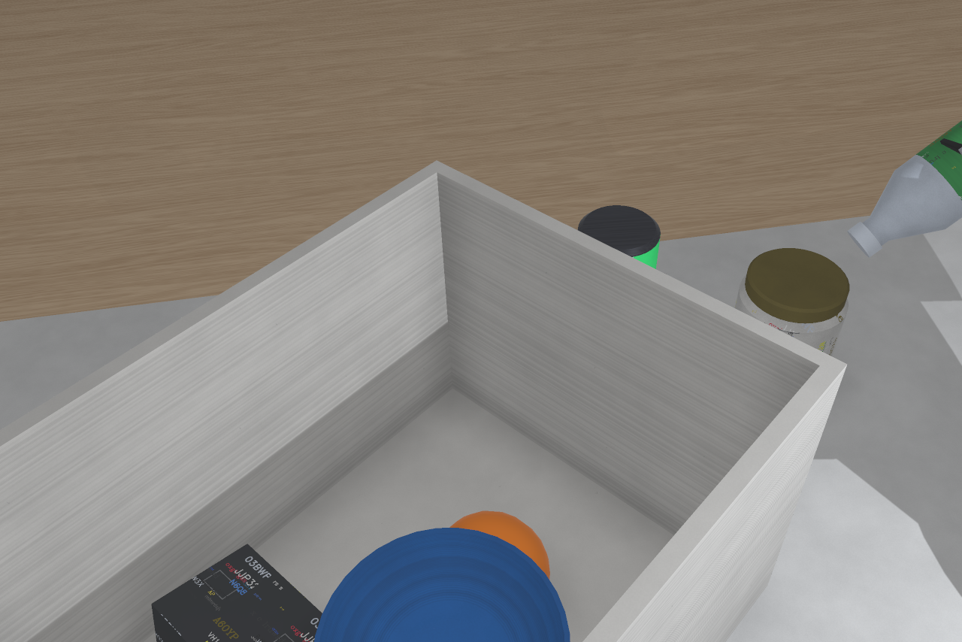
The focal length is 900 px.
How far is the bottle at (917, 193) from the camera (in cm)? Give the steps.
Real size ≈ 6.3 cm
Edges: (898, 168), (943, 228)
Apparent size = √((943 − 898)² + (228 − 168)²) = 75 px
Distance = focal length × real size ÷ apparent size = 900 × 6.3 ÷ 75 = 75.6 cm
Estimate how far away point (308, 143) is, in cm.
265.6
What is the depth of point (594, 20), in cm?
318.7
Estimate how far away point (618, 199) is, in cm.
241.0
